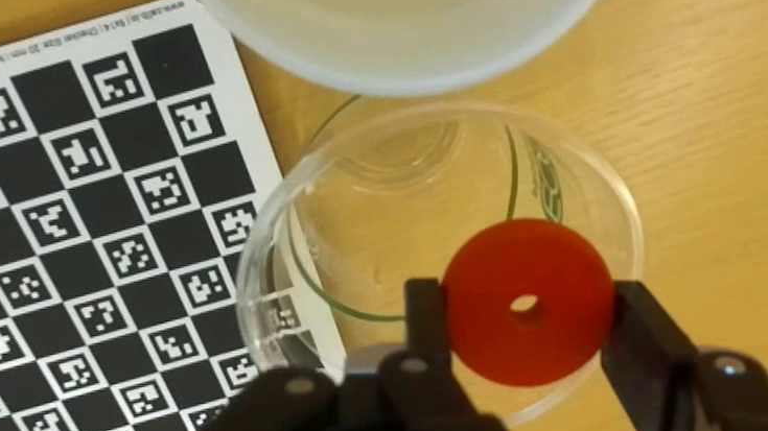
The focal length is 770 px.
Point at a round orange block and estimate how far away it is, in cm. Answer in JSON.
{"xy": [531, 349], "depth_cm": 16.6}
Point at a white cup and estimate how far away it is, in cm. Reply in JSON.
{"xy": [405, 6], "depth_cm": 18.0}
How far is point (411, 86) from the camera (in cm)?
14.9
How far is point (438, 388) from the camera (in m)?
0.119
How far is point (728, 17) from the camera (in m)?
0.266
